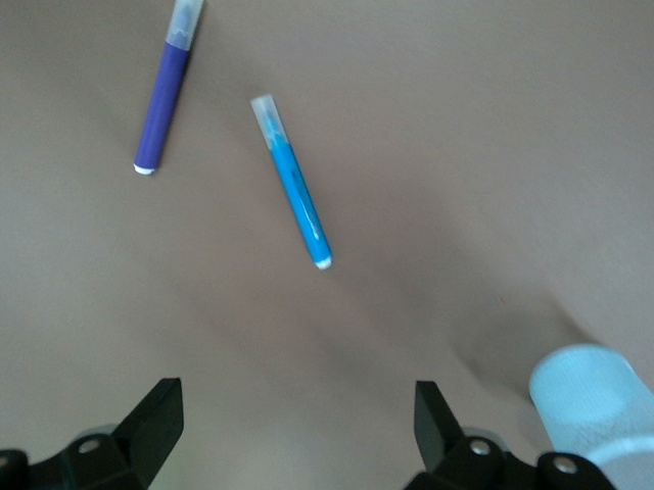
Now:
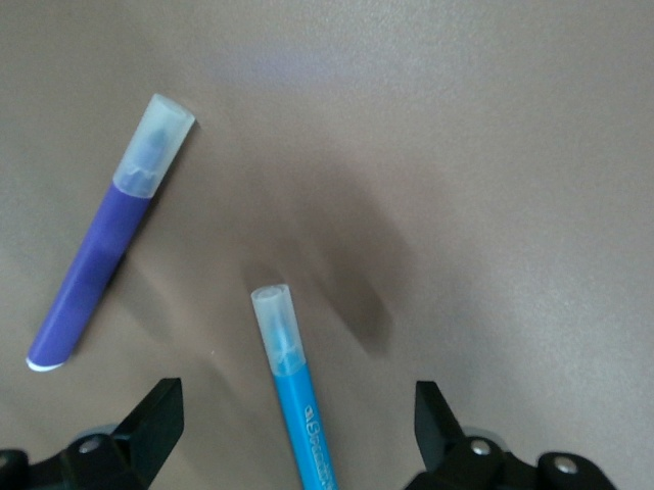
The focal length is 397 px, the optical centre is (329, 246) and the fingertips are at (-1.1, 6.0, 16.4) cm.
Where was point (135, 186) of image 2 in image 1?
[178, 41]
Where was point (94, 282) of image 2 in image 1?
[165, 107]
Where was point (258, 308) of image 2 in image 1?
[254, 108]
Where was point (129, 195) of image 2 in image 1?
[176, 47]
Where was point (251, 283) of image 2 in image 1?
[250, 97]
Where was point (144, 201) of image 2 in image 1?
[185, 52]
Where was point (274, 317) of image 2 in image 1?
[264, 114]
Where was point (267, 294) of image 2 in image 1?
[258, 99]
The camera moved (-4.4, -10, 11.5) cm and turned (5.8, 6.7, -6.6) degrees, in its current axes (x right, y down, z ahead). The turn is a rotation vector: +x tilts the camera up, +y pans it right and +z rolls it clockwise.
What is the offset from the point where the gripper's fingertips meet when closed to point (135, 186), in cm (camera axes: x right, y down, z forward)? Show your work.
Same point in image 1: (178, 41)
Lens distortion: small
Without the rotation = (178, 41) rotated by (-5.8, -6.7, 6.6) degrees = (154, 63)
Disparity in y = 63 - 186 = -123 px
Pixels from centre = 63 - 246 = -183 px
Depth = (focal length * move down - pixels from centre * move ahead) / disparity = (397 * (-10) - (-183) * 11.5) / (-123) = (-3970 - (-2104.5)) / (-123) = -1865.5 / (-123) = 15.2 cm
Right of the camera = (x - centre x) * depth / focal length = (135 - 329) * 15.2 / 397 = -7.4 cm
Down from the camera = (y - centre y) * depth / focal length = (186 - 246) * 15.2 / 397 = -2.3 cm
From the fingertips = (right, down, depth) - fingertips = (-7.4, -2.3, 15.2) - (-1.1, 6.0, 16.4) = (-6.3, -8.3, -1.2) cm
Is that point where the fingertips would close? no
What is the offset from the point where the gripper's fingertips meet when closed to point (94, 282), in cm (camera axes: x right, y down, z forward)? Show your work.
Same point in image 1: (165, 107)
Lens distortion: small
Without the rotation = (165, 107) rotated by (-5.8, -6.7, 6.6) degrees = (130, 124)
Disparity in y = 124 - 282 = -158 px
Pixels from centre = 124 - 246 = -122 px
Depth = (focal length * move down - pixels from centre * move ahead) / disparity = (397 * (-10) - (-122) * 11.5) / (-158) = (-3970 - (-1403)) / (-158) = -2567 / (-158) = 16.2 cm
Right of the camera ~ -9.7 cm
Down from the camera ~ 1.5 cm
From the fingertips = (right, down, depth) - fingertips = (-9.7, 1.5, 16.2) - (-1.1, 6.0, 16.4) = (-8.6, -4.5, -0.2) cm
Is that point where the fingertips would close? no
